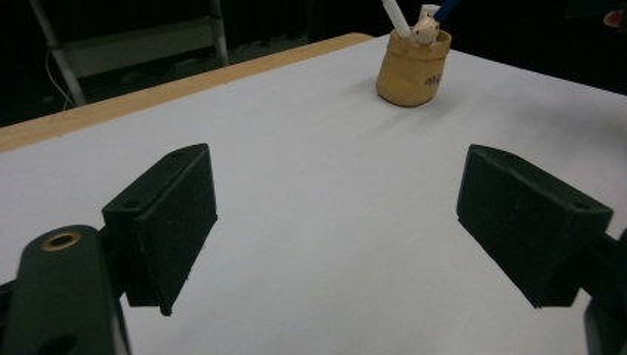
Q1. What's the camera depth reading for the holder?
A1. 372 mm.

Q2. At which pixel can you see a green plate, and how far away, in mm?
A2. This photo doesn't show any green plate.

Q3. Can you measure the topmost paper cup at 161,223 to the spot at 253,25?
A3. This photo doesn't show any topmost paper cup.

